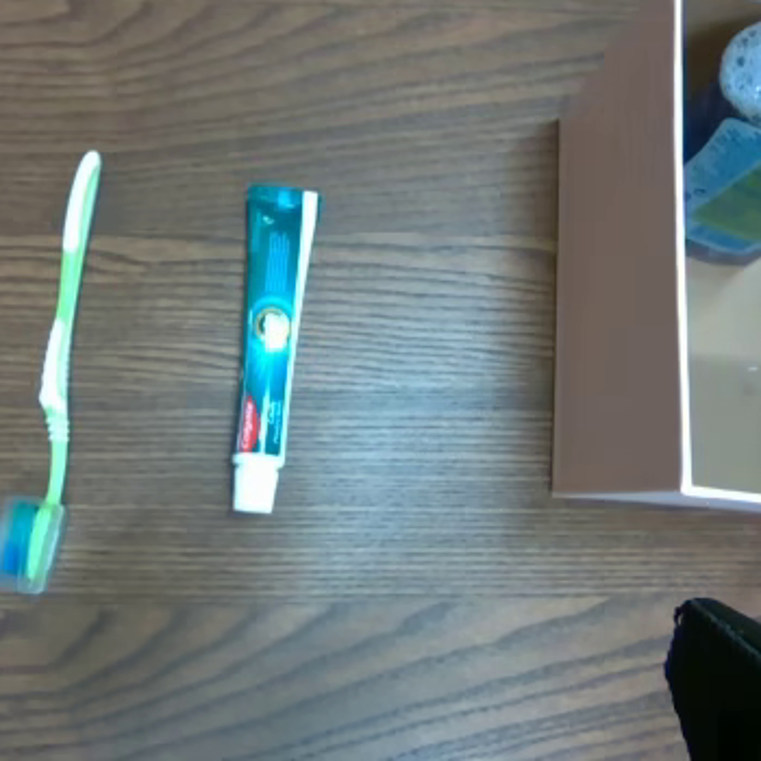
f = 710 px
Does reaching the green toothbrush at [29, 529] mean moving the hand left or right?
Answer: Left, as far as I can tell.
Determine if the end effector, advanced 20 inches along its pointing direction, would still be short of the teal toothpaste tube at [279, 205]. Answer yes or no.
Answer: No
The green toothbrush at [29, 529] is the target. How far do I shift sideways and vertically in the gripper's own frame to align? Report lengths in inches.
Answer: It's 4.6 inches left and 4.2 inches down in the gripper's frame.
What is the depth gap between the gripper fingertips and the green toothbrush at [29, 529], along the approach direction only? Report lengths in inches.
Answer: 5.9 inches or so.
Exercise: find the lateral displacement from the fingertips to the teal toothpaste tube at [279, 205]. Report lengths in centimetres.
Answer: Close to 2.2 centimetres left.
